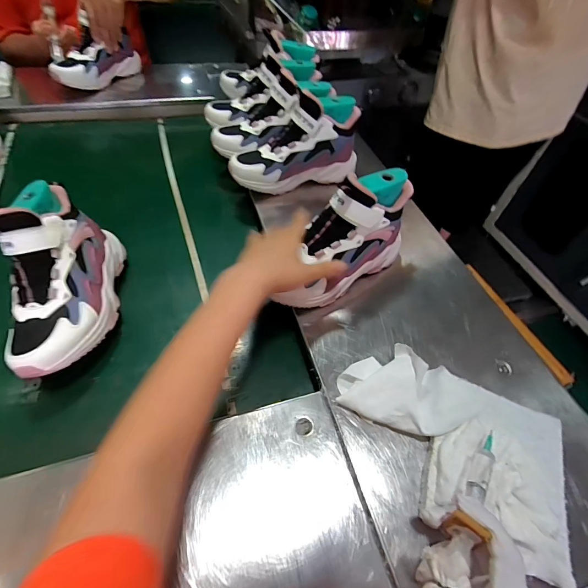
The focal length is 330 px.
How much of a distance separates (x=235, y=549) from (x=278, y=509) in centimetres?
4.8

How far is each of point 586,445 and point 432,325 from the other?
0.203m

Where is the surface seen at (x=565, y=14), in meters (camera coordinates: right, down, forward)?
(0.497, -0.511, 0.610)

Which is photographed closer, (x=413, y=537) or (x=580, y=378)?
(x=413, y=537)

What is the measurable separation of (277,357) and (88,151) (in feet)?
2.565

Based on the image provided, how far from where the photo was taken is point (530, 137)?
2.595 ft

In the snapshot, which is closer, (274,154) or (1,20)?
(274,154)

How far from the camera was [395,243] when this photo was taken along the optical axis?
1.644 feet

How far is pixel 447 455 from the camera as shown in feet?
1.089

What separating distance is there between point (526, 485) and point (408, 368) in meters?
0.151

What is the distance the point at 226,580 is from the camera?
0.284 m

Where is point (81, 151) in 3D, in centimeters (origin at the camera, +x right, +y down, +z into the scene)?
(-53.8, -36.1, 84.3)

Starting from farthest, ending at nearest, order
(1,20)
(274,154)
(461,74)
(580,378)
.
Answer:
(580,378) > (1,20) > (461,74) > (274,154)

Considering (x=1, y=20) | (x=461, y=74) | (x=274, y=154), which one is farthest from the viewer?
(x=1, y=20)

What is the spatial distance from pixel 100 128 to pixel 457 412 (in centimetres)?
98.7

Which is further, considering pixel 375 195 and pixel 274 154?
pixel 274 154

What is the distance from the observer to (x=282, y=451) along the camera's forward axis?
0.347 metres

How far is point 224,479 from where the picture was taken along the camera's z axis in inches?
12.83

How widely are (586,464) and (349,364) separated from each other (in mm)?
267

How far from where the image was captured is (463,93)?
77.2 centimetres

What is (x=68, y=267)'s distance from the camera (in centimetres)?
40.8

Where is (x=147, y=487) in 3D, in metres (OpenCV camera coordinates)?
(-0.097, 0.128, 0.220)

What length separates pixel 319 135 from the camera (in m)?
0.560
